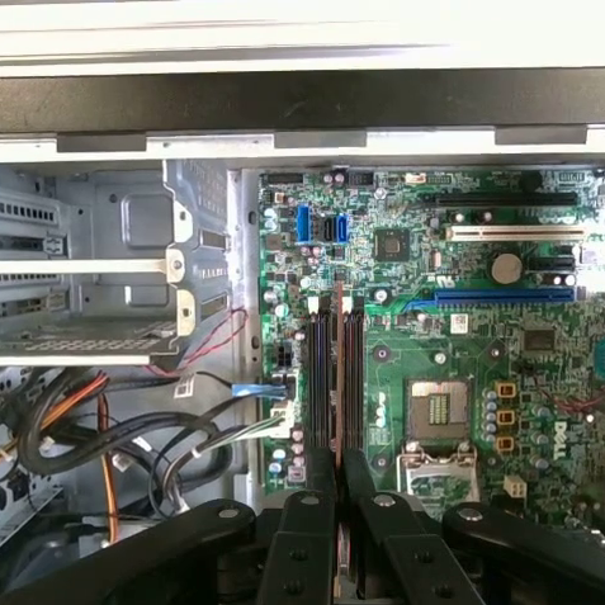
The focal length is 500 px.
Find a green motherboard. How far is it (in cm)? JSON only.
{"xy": [471, 279], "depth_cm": 33.1}
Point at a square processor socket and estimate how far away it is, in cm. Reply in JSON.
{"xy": [438, 405], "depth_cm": 33.8}
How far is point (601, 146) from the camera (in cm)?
17.5
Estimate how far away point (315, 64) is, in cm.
16.6
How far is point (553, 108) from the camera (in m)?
0.17
